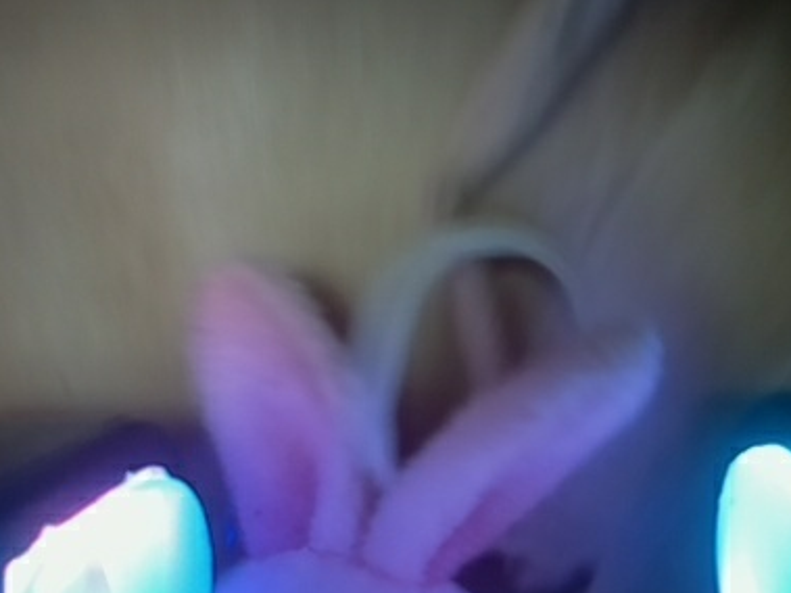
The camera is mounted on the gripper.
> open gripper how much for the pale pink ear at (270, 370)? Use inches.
0.6 in.
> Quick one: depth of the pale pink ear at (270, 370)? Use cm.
7.1 cm.
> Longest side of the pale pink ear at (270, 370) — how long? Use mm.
31 mm.
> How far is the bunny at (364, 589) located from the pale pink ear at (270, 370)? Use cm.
2.5 cm.
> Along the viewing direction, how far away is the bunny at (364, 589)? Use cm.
7.1 cm.
